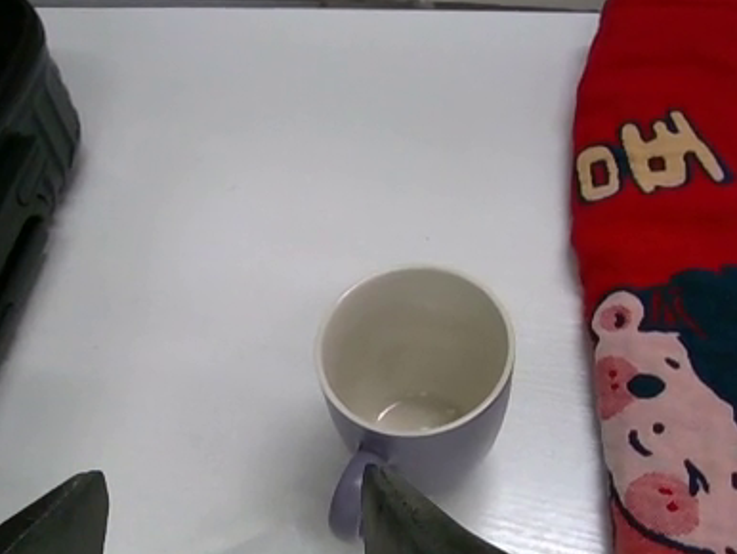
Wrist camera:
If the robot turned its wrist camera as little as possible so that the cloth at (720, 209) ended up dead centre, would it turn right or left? Right.
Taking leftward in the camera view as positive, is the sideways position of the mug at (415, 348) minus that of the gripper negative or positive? Negative.
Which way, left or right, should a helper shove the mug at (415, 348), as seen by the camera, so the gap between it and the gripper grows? Right.
